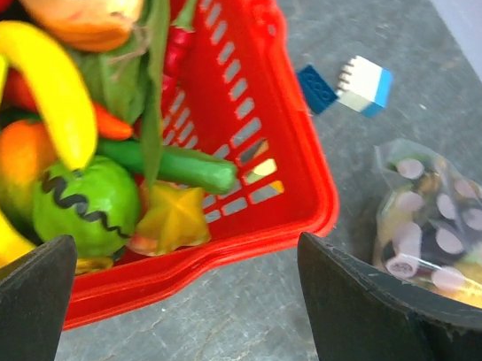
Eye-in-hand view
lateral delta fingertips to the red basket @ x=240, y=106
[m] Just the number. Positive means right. 0.039
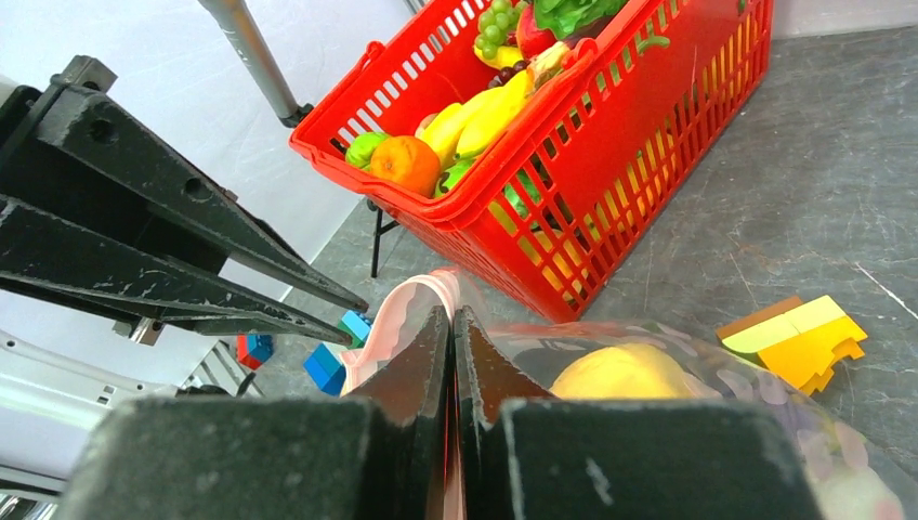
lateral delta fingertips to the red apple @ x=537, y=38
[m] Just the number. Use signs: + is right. 0.085
